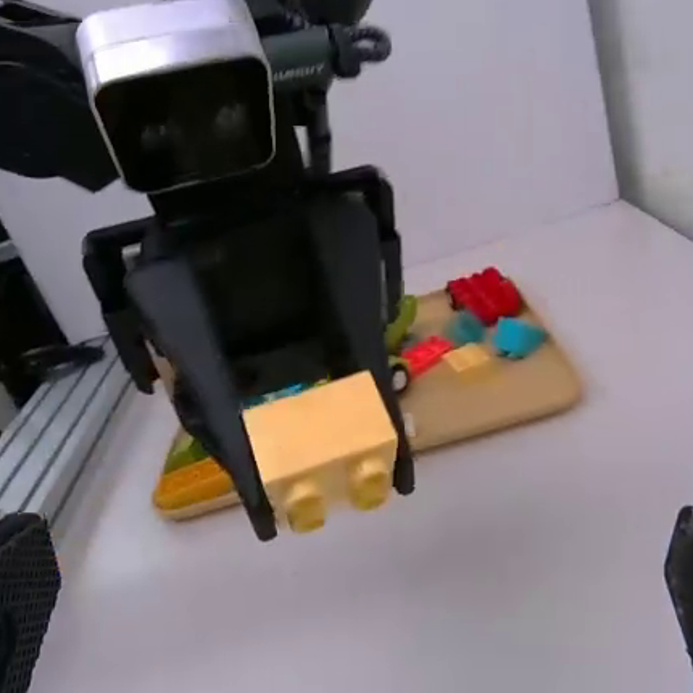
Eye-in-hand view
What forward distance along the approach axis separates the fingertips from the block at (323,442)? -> Around 45 millimeters
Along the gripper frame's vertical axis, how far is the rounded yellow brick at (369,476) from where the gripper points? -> Down: 22 millimeters
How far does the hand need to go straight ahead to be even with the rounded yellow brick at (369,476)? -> Around 41 millimeters
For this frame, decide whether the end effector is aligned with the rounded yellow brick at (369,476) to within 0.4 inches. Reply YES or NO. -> NO
